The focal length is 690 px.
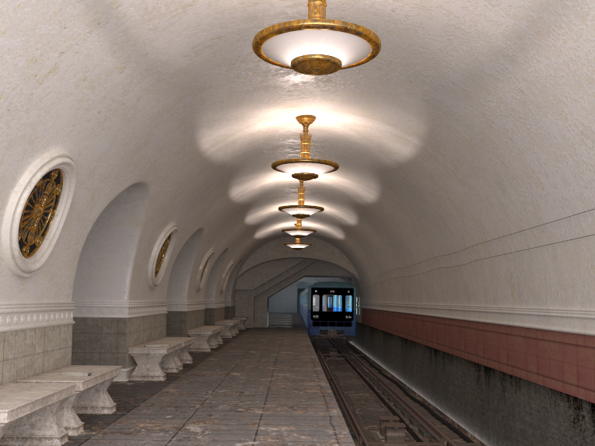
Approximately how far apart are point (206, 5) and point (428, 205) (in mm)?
7124

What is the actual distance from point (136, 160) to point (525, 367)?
18.4 feet

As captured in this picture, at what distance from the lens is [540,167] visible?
23.8ft

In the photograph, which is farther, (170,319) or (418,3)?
(170,319)

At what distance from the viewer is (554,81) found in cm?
593

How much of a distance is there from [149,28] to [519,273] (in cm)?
568

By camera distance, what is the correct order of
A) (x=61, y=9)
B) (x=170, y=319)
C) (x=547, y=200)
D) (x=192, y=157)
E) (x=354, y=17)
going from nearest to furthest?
(x=61, y=9), (x=354, y=17), (x=547, y=200), (x=192, y=157), (x=170, y=319)

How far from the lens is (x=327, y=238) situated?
2764 cm

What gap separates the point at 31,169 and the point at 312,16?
8.96 ft

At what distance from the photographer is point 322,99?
941 cm

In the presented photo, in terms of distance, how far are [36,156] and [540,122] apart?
184 inches

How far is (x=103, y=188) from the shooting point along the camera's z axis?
8032mm

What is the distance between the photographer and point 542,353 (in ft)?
27.1

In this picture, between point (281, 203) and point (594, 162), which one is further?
point (281, 203)

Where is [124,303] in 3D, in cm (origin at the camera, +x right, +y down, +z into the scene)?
(-269, 125, 1068)

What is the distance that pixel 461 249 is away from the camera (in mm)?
11642

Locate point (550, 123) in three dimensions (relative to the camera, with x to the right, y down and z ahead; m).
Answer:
(2.38, -0.94, 6.50)

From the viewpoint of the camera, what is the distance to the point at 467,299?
1186 centimetres

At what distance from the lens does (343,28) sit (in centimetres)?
500

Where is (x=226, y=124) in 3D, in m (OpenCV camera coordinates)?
(-1.00, -1.39, 9.81)

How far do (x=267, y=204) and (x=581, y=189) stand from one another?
12653 millimetres

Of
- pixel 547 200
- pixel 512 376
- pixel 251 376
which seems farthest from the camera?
pixel 251 376

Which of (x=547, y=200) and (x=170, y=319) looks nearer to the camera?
(x=547, y=200)
